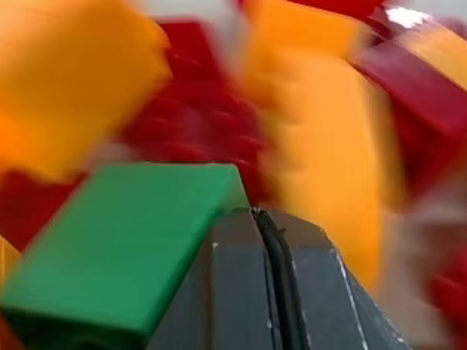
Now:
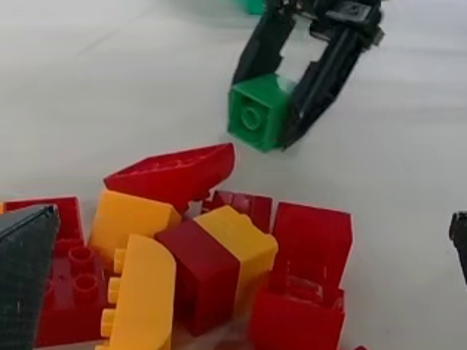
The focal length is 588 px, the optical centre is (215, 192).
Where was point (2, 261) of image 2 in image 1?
on the gripper
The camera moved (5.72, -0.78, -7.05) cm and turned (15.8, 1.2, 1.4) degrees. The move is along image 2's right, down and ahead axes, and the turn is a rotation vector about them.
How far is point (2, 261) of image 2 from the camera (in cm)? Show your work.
In image 1: it moves with the camera, so can't triangulate
Depth by eye ≈ 7.7 cm
